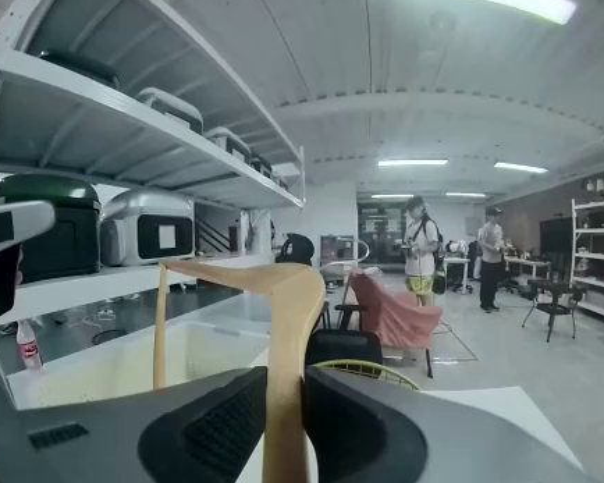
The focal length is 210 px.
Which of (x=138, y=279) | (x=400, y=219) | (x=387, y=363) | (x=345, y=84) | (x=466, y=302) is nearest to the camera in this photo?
(x=138, y=279)

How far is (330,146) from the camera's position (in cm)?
375.0

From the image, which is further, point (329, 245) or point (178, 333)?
point (329, 245)

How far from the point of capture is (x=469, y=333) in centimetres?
204.5

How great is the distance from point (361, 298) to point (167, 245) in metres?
1.433

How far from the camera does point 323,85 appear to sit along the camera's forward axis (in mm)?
2162

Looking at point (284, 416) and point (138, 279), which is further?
point (138, 279)

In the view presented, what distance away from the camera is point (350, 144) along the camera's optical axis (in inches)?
143.63

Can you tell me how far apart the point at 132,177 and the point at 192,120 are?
1.454 ft

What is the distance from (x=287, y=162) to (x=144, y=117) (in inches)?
62.31

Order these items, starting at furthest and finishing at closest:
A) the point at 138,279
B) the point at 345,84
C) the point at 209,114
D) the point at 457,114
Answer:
the point at 457,114 > the point at 345,84 > the point at 209,114 > the point at 138,279

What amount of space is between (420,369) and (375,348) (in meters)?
0.755

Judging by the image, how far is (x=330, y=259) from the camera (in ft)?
17.921

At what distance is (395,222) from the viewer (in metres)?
5.140

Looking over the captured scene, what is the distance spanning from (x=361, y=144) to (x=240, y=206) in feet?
9.151

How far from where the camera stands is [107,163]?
639mm

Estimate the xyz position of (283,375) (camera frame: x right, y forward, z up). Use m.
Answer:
(-0.010, 0.103, -0.074)

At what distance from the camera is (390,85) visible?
208.5 cm

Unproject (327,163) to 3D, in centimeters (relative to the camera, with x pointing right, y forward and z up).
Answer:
(55.9, 445.1, 168.9)

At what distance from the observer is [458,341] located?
189.7cm

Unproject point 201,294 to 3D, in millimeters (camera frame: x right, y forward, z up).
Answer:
(-1739, 3301, -891)

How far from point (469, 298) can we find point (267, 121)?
15.050 ft

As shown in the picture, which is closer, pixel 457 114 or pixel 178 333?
pixel 178 333
